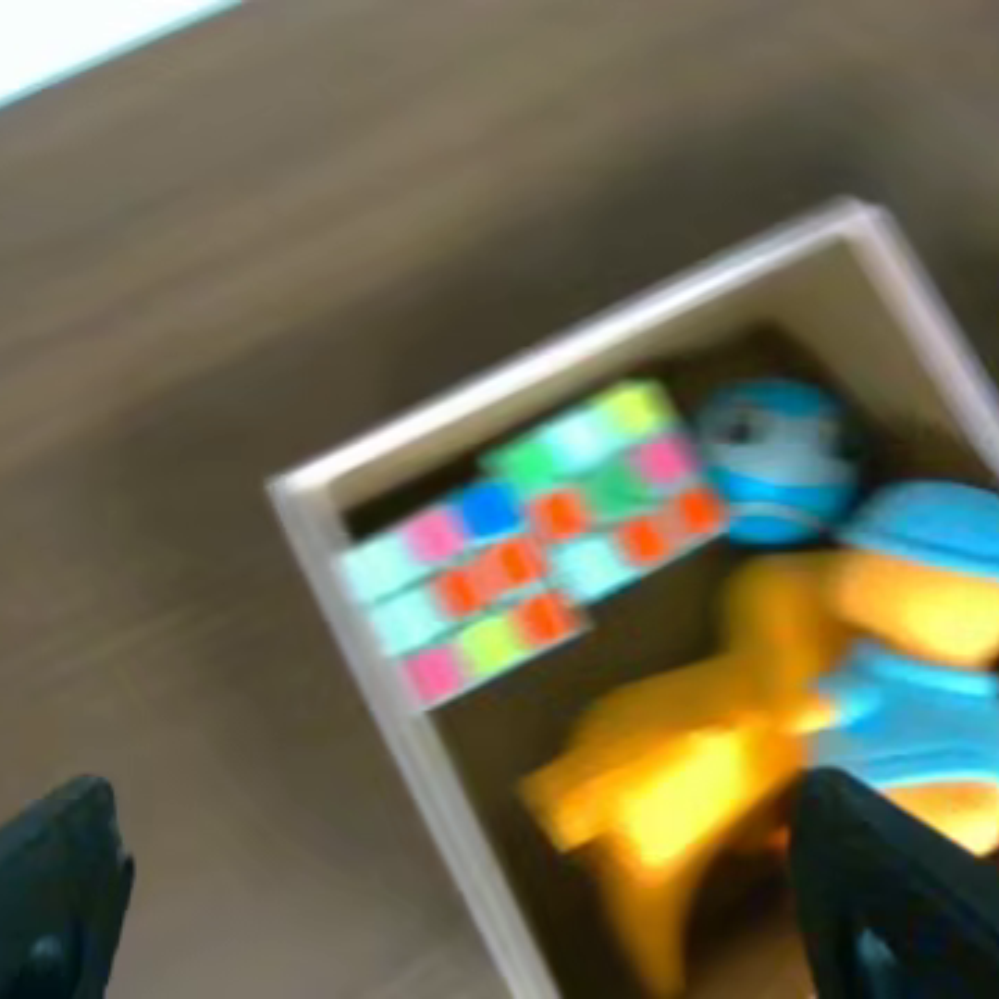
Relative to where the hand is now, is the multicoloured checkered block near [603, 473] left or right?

right

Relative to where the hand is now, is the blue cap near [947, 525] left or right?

right

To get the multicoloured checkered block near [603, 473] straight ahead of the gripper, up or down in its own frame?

down

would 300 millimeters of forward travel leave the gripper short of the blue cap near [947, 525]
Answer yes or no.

no

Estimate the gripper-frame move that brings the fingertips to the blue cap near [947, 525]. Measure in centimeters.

13.2 centimeters right, 4.1 centimeters down, 14.7 centimeters forward

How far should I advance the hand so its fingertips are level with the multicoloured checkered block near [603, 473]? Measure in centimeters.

about 19.6 centimeters

